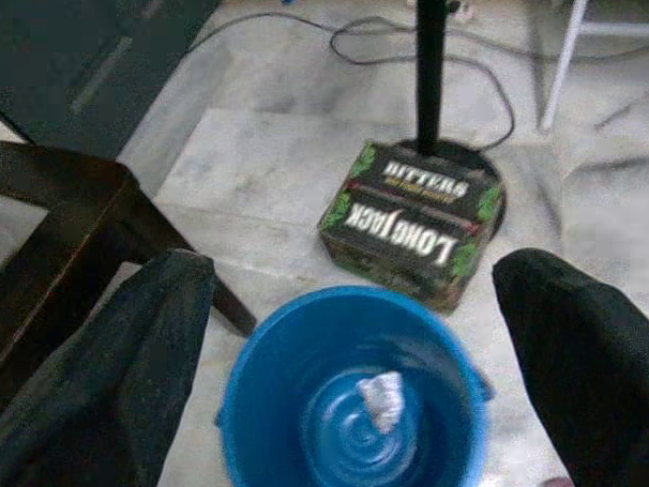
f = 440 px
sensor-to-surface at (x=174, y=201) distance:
91 cm.
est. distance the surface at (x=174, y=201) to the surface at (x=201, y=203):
6 cm.
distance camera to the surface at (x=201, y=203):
90 cm.
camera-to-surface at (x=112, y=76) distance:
94 cm.
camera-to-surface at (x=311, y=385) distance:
65 cm.
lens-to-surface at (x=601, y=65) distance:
90 cm.
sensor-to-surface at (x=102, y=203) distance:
39 cm.
